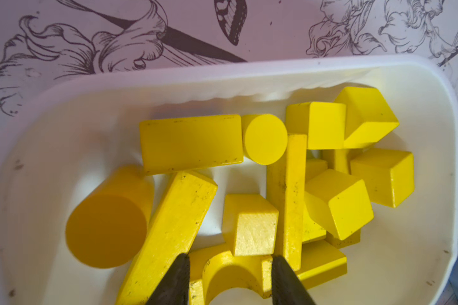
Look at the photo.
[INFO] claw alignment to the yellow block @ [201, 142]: left: 1.8 centimetres, up: 3.5 centimetres
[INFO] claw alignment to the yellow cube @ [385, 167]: right: 10.5 centimetres, up: 1.0 centimetres
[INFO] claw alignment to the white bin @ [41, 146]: left: 7.7 centimetres, up: 4.9 centimetres
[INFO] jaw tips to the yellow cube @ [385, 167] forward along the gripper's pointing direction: 6.2 centimetres
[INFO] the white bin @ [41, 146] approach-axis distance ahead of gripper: 1.6 centimetres
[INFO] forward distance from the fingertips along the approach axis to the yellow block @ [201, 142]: 4.7 centimetres
